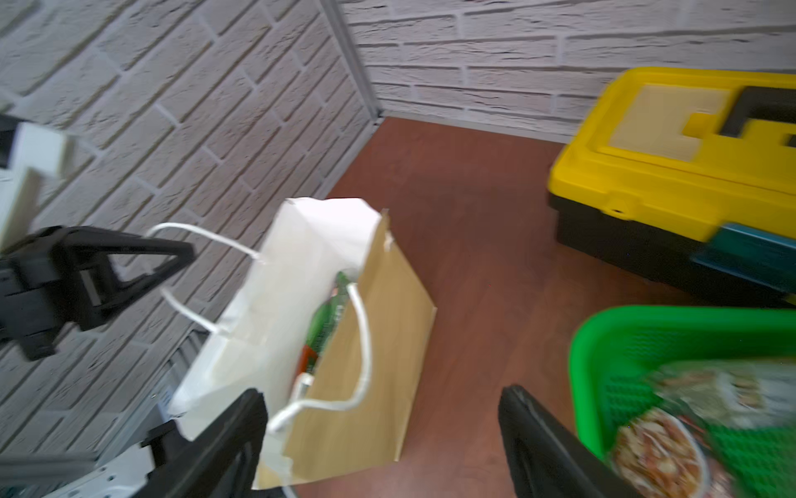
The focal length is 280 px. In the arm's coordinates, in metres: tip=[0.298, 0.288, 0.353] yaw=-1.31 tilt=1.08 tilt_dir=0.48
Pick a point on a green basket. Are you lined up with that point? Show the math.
Green basket: pixel (628, 339)
Spot straight below the gripper: (485, 430)
Gap right in the image ≈ 0.163 m
Gap up in the image ≈ 0.073 m
Image right, in the arm's axes = (cos(yaw), sin(yaw)) = (cos(-1.31), sin(-1.31)) = (0.258, -0.966)
Image up, in the arm's axes = (-sin(yaw), cos(yaw)) = (0.966, 0.258)
Move = gap right × image right + gap up × image up = 0.163 × (0.258, -0.966) + 0.073 × (0.966, 0.258) = (0.113, -0.139) m
New position = tip + move = (0.298, 0.288) + (0.113, -0.139) = (0.411, 0.149) m
Distance to move = √(0.113² + (-0.139)²) = 0.179 m
Lined up (within 0.02 m)? 0.179 ≥ 0.02, so no
